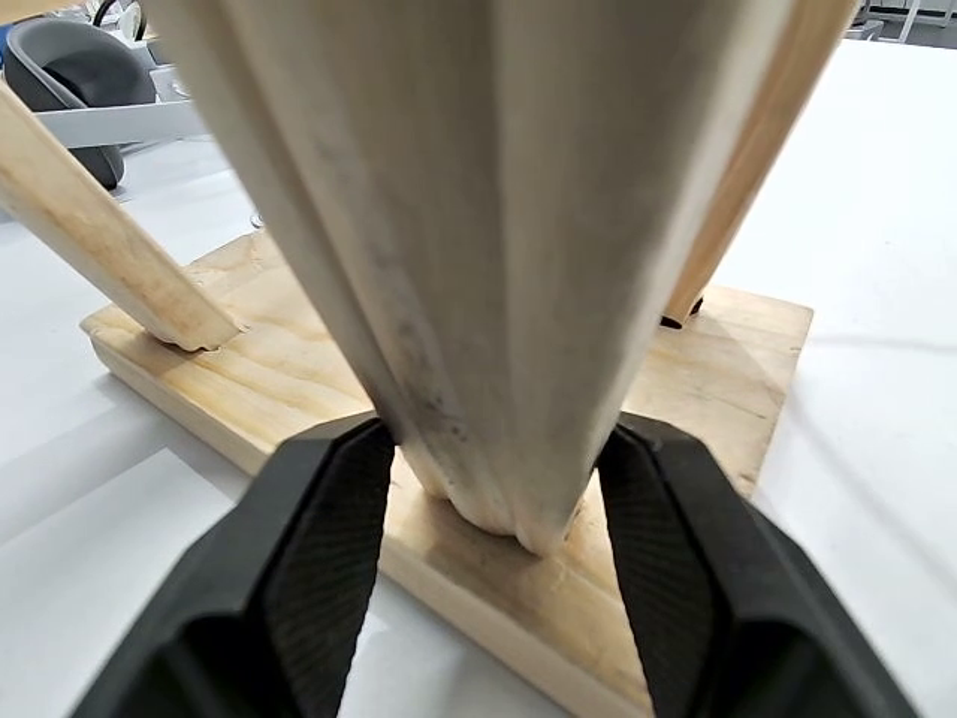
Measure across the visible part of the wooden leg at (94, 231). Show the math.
True span ≈ 2.3 cm
Endpoints: (66, 259), (119, 208)
Apparent span = √((119 - 66)² + (259 - 208)²) = 74 px
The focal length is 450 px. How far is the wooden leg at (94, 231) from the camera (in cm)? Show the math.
Depth = focal length × true span / apparent span = 450 × 2.3 / 74 = 14.0 cm
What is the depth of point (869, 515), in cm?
12.5
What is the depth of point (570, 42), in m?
0.032
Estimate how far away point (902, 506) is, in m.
0.125
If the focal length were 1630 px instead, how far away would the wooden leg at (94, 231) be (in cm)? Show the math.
Depth = focal length × true span / apparent span = 1630 × 2.3 / 74 = 50.7 cm
